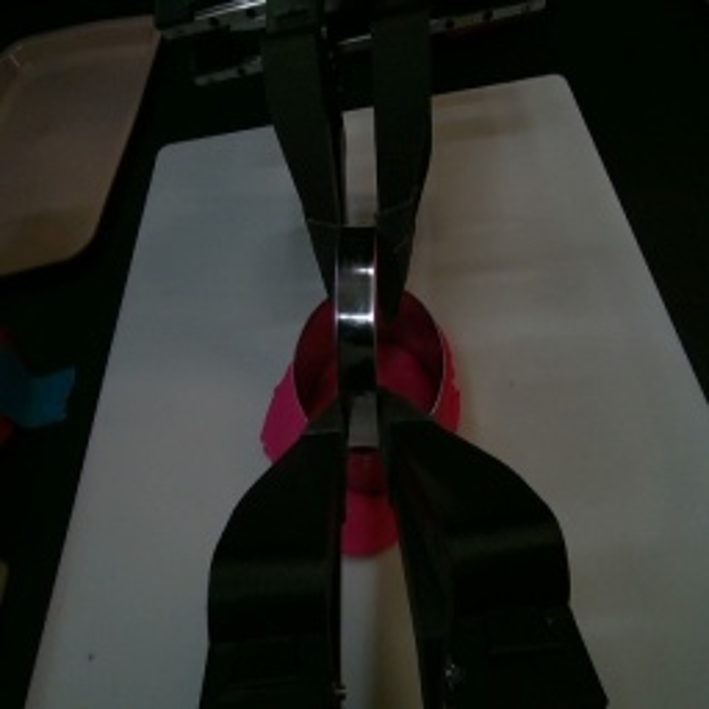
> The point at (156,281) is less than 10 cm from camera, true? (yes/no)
no
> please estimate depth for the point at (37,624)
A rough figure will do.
17 cm, roughly.
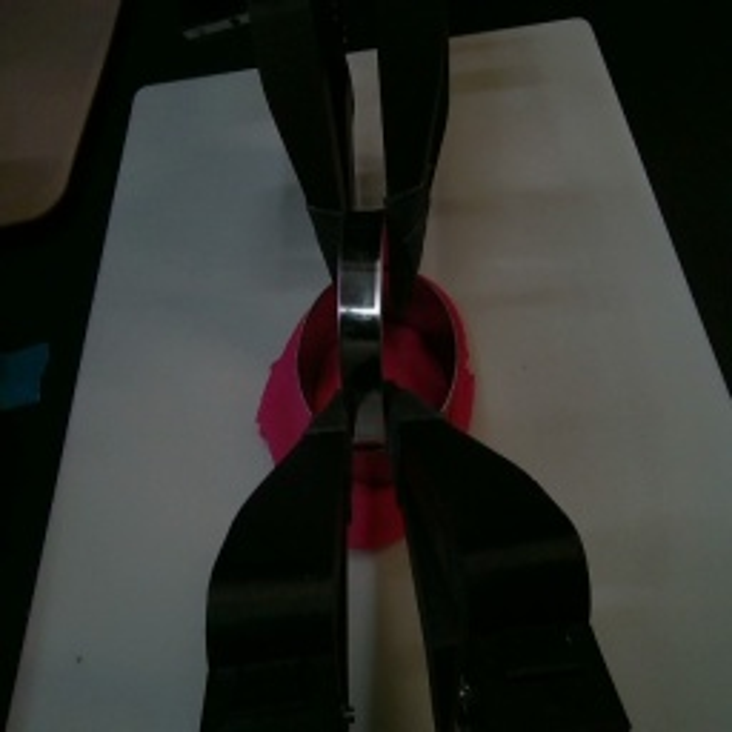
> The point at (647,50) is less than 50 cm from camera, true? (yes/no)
yes
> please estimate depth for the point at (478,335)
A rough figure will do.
19 cm, roughly.
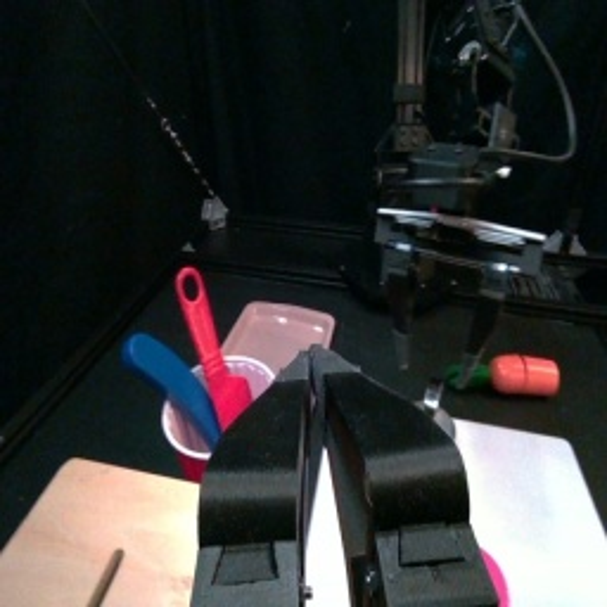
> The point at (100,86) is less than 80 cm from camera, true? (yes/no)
yes
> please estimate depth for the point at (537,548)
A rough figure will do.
33 cm, roughly.
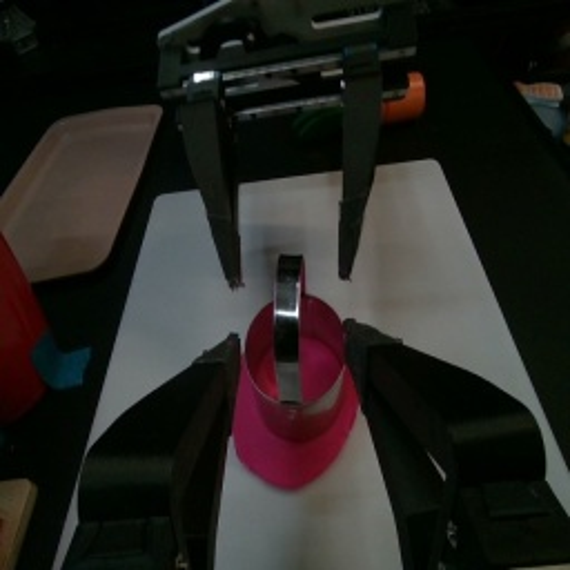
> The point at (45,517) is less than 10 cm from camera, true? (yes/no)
no
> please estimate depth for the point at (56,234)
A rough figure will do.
32 cm, roughly.
